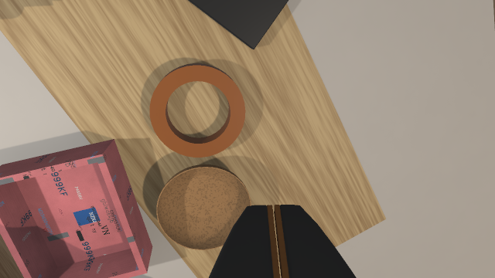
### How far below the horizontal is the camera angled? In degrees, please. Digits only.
70

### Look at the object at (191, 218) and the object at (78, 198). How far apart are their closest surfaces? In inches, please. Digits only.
1.2

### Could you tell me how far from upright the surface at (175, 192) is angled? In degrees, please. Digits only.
56

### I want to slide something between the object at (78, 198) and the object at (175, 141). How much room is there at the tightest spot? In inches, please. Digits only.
2.2

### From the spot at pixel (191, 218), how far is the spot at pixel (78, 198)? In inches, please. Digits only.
5.8

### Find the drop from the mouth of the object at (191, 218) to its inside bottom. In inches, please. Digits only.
1.4

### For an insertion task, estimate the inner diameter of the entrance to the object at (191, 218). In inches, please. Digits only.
4.5

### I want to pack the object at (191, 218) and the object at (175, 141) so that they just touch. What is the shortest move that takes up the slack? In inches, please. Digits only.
0.3

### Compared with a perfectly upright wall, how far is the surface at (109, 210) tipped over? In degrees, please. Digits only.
90

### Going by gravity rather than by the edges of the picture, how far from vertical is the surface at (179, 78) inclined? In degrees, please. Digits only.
90

